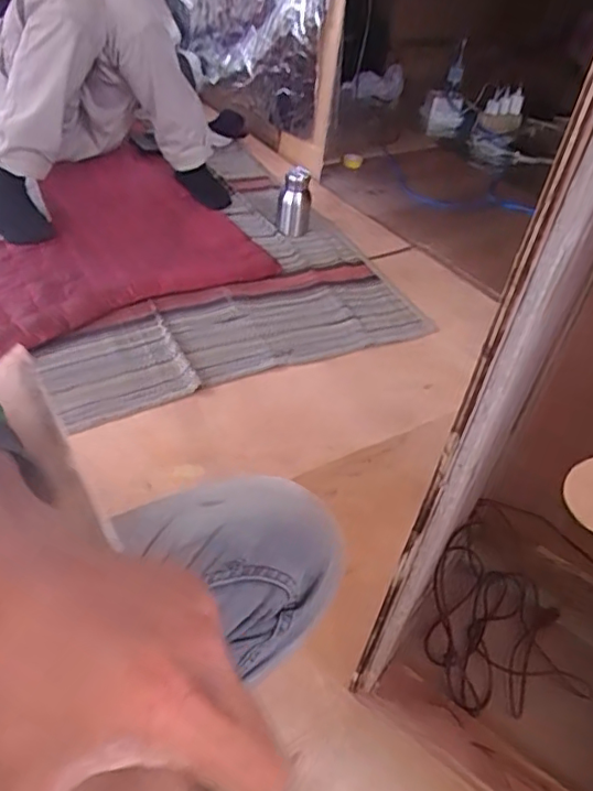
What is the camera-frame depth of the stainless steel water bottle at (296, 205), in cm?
133.5
